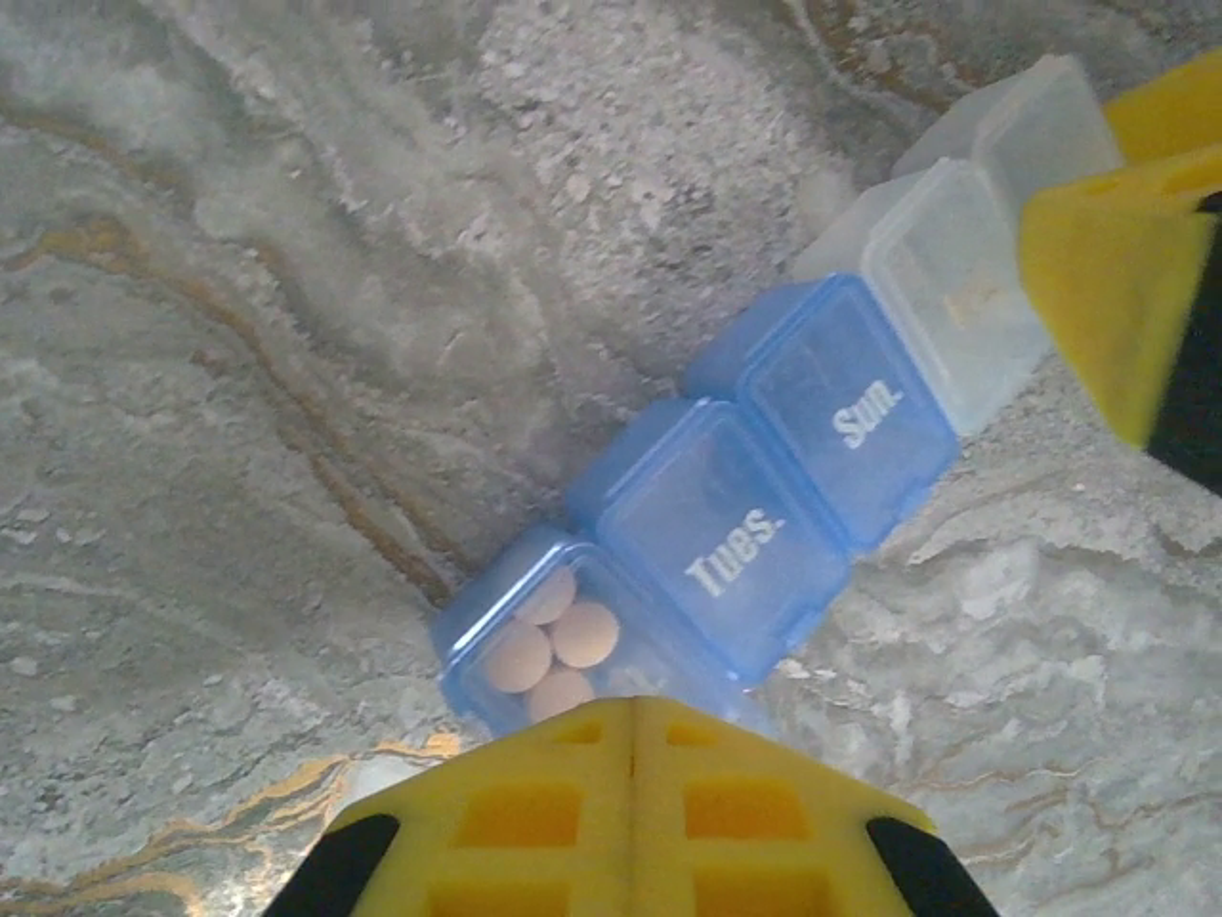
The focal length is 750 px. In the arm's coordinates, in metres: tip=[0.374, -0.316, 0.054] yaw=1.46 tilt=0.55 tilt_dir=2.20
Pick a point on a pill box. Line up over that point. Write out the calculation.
Pill box: pixel (816, 367)
Where the gripper would land: (598, 709)
Error right in the image ≈ 0.036 m
Error up in the image ≈ 0.047 m
Image right, in the arm's axes = (cos(yaw), sin(yaw)) = (cos(1.46), sin(1.46)) = (0.111, 0.994)
Image up, in the arm's axes = (-sin(yaw), cos(yaw)) = (-0.994, 0.111)
Move = error right × image right + error up × image up = 0.036 × (0.111, 0.994) + 0.047 × (-0.994, 0.111) = (-0.043, 0.041) m
New position = tip + move = (0.374, -0.316) + (-0.043, 0.041) = (0.331, -0.275) m
Length of the move = √((-0.043)² + 0.041²) = 0.059 m
Already lined up (within 0.02 m)? 0.059 ≥ 0.02, so no
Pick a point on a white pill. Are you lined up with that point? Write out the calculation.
White pill: pixel (520, 660)
Where the gripper would land: (598, 709)
Error right in the image ≈ -0.010 m
Error up in the image ≈ 0.009 m
Image right, in the arm's axes = (cos(yaw), sin(yaw)) = (cos(1.46), sin(1.46)) = (0.111, 0.994)
Image up, in the arm's axes = (-sin(yaw), cos(yaw)) = (-0.994, 0.111)
Move = error right × image right + error up × image up = -0.010 × (0.111, 0.994) + 0.009 × (-0.994, 0.111) = (-0.010, -0.009) m
New position = tip + move = (0.374, -0.316) + (-0.010, -0.009) = (0.364, -0.325) m
Length of the move = √((-0.010)² + (-0.009)²) = 0.013 m
Lined up (within 0.02 m)? 0.013 < 0.02, so yes
